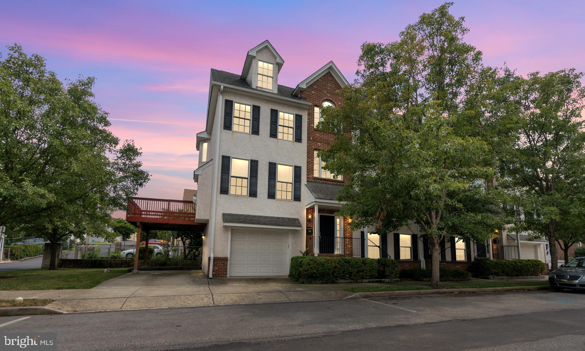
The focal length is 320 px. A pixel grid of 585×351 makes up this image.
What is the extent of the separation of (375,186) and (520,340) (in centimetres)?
732

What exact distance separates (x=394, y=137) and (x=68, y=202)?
1468 cm

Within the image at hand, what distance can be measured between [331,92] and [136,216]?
12896 millimetres

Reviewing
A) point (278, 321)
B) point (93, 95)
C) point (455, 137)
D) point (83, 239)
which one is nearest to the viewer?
point (278, 321)

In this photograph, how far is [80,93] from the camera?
58.9 feet

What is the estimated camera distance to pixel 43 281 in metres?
12.6

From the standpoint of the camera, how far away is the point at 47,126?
13406mm

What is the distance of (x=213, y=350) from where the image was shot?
5117 millimetres

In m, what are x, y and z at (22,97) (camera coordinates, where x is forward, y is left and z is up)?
(13.66, 11.55, 3.35)

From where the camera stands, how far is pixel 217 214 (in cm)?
1509

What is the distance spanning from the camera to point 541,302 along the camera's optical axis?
10.7m

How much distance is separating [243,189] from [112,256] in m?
16.6

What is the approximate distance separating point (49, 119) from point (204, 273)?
32.5 ft

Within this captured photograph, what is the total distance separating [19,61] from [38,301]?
1130 cm

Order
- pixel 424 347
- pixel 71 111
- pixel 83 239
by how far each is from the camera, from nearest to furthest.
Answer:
pixel 424 347 → pixel 71 111 → pixel 83 239

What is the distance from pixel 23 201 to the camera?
11.8 m

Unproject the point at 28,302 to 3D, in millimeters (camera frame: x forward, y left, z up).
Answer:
(8266, 6851, -3290)

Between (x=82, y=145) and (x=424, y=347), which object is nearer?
(x=424, y=347)

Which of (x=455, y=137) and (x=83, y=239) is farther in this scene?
(x=83, y=239)

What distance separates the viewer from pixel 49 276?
1469 centimetres

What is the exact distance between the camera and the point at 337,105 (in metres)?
18.8

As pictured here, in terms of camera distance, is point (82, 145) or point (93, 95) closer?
point (82, 145)

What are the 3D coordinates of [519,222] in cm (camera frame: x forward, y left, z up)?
(1748, -1244, -256)
